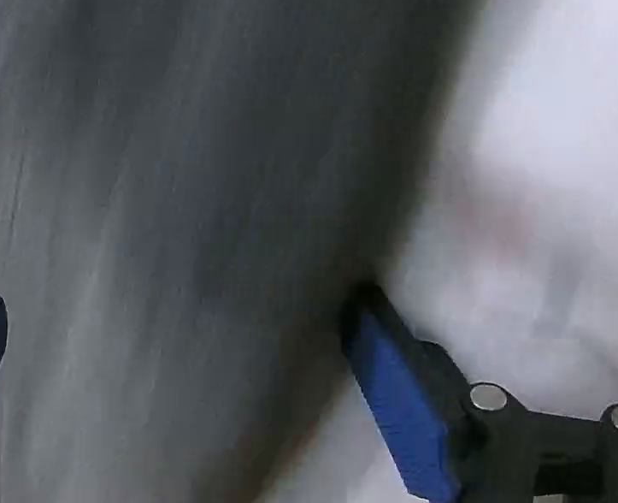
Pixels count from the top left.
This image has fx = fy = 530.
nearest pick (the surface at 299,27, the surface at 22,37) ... The surface at 299,27
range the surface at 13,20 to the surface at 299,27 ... 12.9 cm
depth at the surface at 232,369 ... 12.1 cm
